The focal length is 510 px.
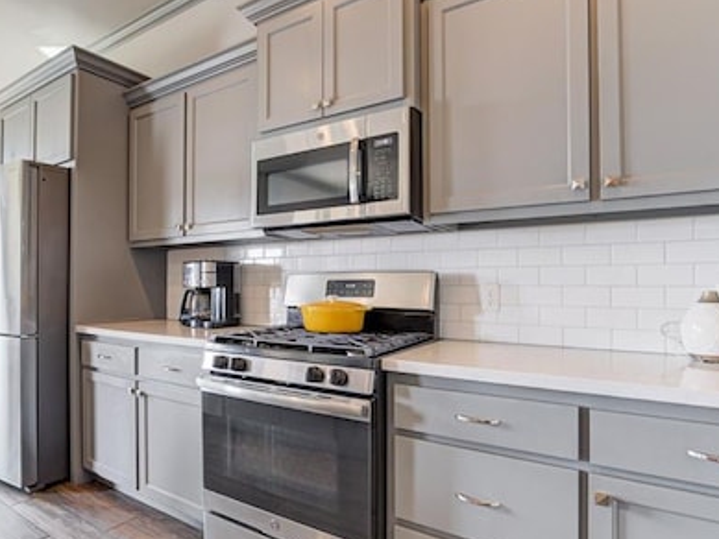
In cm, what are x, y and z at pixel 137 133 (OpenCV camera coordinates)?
(-137, -84, 297)

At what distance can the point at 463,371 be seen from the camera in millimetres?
1574

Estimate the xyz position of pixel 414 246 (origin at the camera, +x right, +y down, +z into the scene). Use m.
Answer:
(0.23, -0.10, 2.39)

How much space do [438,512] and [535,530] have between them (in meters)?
0.27

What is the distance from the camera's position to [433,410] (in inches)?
64.2

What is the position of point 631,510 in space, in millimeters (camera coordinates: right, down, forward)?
(671, 617, 1404)

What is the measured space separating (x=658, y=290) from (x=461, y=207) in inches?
28.5

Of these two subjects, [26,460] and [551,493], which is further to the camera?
[26,460]

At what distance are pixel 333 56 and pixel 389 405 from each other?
1.42m

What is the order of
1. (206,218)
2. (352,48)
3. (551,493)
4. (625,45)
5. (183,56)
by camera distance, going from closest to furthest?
(551,493)
(625,45)
(352,48)
(206,218)
(183,56)

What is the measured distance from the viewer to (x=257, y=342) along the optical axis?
188cm

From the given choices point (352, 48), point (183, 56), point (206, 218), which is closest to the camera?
point (352, 48)

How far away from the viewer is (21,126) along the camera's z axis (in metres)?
2.97

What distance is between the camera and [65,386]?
2.60 m

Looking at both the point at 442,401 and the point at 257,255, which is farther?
the point at 257,255

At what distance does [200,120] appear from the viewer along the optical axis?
2.70m

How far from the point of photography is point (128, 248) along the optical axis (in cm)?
298

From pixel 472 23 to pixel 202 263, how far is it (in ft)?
5.56

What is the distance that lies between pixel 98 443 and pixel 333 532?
157cm

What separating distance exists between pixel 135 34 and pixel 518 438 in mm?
3549

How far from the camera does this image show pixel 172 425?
222cm

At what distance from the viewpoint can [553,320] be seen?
2.12m

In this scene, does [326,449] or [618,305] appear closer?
[326,449]
